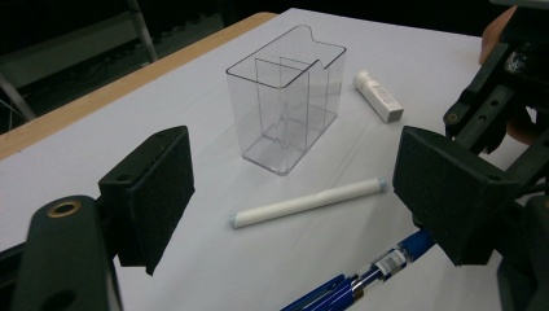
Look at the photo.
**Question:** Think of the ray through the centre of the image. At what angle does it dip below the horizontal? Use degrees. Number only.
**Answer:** 44

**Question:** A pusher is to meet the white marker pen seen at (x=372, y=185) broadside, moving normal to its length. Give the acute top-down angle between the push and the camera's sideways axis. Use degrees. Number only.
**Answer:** 79

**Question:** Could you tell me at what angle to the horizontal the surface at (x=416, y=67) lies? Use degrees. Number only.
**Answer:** 0

